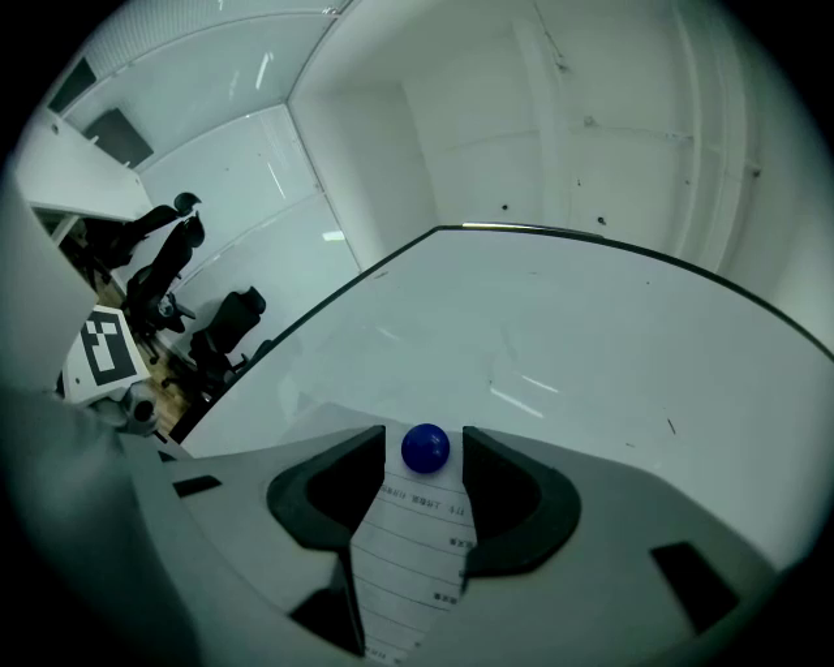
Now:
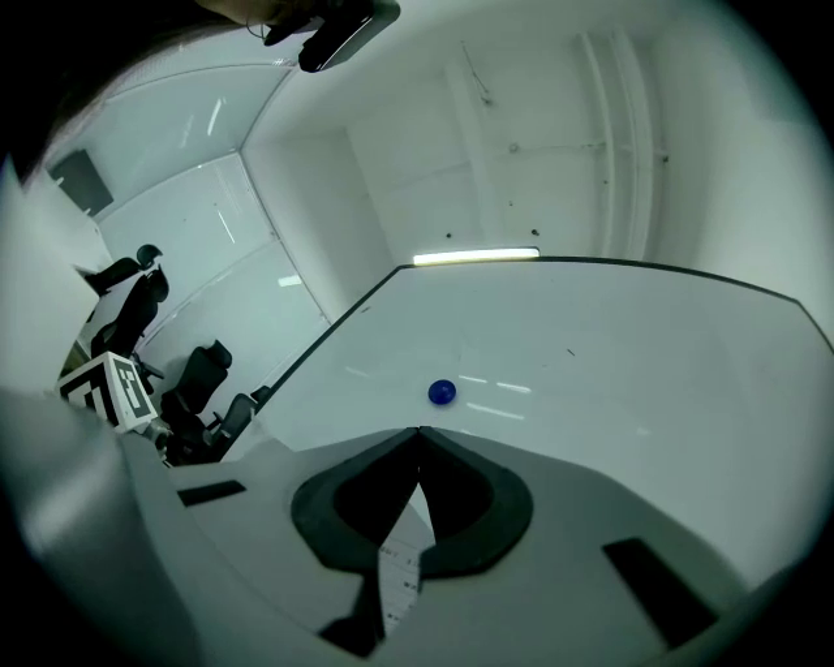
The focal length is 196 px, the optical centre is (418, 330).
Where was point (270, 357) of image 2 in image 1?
[304, 309]
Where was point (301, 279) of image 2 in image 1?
[344, 235]
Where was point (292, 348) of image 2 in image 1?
hidden
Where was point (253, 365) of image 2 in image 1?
[286, 313]
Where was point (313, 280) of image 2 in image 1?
[355, 237]
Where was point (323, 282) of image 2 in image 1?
[365, 240]
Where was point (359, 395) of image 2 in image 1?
[331, 397]
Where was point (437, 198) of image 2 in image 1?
[497, 165]
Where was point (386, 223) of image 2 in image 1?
[438, 186]
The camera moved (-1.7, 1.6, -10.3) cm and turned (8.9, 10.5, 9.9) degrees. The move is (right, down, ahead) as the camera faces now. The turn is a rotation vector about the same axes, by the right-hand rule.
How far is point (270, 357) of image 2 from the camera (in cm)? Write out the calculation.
Match in image 1: (304, 309)
Lens distortion: too large to triangulate
Depth ≈ 209.1 cm
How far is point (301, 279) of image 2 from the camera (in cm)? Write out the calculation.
Match in image 1: (344, 235)
Lens distortion: too large to triangulate
Depth ≈ 231.3 cm
